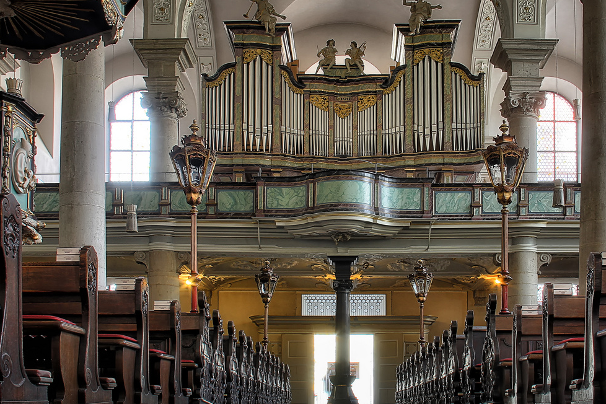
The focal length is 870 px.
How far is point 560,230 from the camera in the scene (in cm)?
1700

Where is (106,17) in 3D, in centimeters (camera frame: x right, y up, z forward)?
(-170, 160, 772)

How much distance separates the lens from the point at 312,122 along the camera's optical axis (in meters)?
20.8

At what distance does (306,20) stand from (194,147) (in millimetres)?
14377

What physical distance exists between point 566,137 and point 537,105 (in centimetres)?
842

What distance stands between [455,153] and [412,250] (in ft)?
10.3

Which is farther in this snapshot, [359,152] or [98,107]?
[359,152]

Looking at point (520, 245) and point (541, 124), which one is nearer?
point (520, 245)

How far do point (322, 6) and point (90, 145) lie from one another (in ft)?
50.8

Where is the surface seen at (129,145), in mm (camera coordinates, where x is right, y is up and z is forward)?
(-5062, 1632, 25911)

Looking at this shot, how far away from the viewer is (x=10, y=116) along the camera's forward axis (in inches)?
286

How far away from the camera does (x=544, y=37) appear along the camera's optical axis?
1774cm

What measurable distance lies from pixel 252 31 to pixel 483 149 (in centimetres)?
626

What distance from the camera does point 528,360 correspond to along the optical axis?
7.52 metres

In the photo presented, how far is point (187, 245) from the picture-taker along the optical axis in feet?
56.9

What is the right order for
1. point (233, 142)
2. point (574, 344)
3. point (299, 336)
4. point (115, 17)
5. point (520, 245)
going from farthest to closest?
point (299, 336), point (233, 142), point (520, 245), point (115, 17), point (574, 344)

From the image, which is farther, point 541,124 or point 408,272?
point 541,124

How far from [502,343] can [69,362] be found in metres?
5.21

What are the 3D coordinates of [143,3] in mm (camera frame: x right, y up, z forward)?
(-3280, 4096, 18376)

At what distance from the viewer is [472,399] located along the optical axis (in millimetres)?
10435

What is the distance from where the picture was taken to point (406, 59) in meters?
21.0

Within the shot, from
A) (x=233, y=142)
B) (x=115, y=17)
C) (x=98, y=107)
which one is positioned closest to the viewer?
(x=115, y=17)

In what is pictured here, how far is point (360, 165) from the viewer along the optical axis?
802 inches
